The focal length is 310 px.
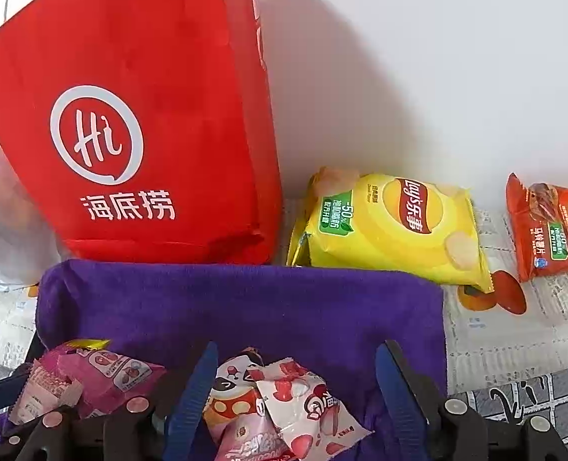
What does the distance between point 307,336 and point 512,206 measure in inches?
10.66

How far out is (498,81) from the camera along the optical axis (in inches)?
8.91

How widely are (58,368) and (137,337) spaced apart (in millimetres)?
84

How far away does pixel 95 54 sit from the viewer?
0.439 feet

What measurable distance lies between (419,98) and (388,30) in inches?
2.94

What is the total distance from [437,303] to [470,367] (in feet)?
0.201

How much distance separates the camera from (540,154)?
0.268 metres

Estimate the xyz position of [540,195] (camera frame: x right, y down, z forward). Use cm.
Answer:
(28.5, -4.9, 25.7)

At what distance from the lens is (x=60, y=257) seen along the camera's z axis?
29.1cm

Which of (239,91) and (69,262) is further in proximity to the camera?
(69,262)

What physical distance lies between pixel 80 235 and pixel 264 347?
0.208 metres

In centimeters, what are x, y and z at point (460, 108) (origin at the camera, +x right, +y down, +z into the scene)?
(17.3, -12.8, 25.7)

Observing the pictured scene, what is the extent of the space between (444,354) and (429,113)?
0.223 m

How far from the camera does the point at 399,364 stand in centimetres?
9.0

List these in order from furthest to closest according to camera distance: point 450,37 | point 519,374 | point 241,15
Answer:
1. point 450,37
2. point 519,374
3. point 241,15

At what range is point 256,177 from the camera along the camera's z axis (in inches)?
7.97

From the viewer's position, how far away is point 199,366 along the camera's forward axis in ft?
0.308

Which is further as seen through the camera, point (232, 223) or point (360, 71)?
point (360, 71)

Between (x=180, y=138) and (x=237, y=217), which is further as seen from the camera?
(x=237, y=217)

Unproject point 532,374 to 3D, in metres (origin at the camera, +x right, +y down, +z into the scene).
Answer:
(0.208, 0.113, 0.174)

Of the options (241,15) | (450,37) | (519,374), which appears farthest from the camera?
(450,37)

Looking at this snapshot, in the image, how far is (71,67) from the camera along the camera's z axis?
5.45 inches

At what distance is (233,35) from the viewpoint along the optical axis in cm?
13.4
